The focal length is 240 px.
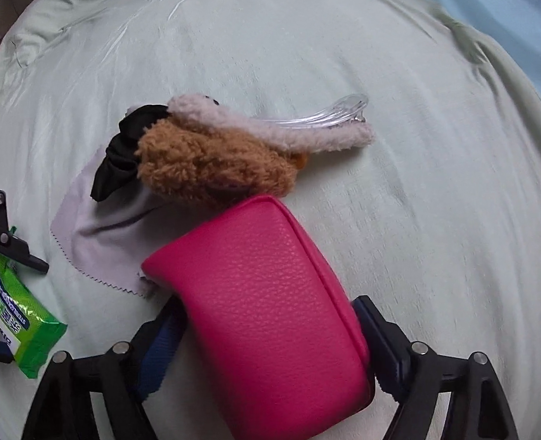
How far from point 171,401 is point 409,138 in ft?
0.690

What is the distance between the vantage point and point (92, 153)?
13.1 cm

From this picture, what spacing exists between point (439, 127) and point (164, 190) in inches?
6.79

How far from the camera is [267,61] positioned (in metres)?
0.144

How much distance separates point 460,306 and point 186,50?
266 millimetres

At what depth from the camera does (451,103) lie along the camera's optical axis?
0.133 meters

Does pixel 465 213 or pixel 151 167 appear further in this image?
pixel 465 213

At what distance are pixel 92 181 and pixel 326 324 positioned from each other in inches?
6.24

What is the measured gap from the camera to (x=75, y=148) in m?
0.135

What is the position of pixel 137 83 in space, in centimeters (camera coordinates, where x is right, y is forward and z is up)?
(-10.6, 14.6, 11.1)

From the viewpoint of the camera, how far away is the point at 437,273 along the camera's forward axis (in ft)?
0.335

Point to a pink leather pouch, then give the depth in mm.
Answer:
(268, 319), 71 mm

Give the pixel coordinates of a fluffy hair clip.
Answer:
(287, 125)

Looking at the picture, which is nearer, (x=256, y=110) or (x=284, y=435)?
(x=284, y=435)

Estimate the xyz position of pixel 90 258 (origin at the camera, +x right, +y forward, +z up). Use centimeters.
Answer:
(-11.0, 11.4, -2.2)

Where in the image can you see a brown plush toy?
(209, 164)

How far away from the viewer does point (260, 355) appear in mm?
65

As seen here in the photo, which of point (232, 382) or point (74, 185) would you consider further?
point (74, 185)

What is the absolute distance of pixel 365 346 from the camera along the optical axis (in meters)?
0.073

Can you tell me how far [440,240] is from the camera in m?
0.107
